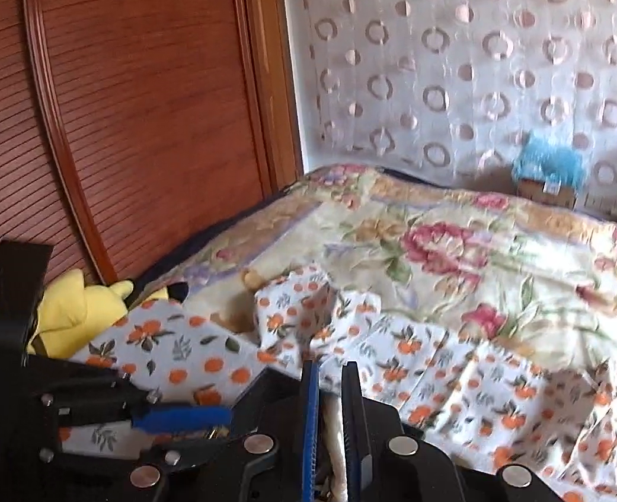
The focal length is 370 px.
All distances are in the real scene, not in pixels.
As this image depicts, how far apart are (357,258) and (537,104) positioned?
4.391 feet

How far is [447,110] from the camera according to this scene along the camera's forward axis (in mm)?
1727

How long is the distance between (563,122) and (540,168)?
280 mm

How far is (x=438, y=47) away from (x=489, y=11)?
34.0cm

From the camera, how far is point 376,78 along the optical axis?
1848 millimetres

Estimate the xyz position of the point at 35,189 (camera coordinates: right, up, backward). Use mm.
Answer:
(-663, 164, -695)

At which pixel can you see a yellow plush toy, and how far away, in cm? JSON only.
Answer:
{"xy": [82, 304], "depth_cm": 60.2}

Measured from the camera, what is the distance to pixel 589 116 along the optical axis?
4.249 ft

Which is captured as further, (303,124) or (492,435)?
(303,124)

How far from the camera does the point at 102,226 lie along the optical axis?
2.785 ft

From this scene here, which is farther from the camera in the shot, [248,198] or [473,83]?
[473,83]

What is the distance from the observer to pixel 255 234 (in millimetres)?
1034

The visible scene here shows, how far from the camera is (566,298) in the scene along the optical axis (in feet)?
2.36

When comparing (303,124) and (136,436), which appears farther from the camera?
(303,124)

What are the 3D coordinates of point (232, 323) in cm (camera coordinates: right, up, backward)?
(-16.4, -15.1, -75.6)

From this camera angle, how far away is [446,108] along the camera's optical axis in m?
1.72

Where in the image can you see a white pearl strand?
[335, 451]

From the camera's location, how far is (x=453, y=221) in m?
1.09

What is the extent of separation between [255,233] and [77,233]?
50.5 centimetres
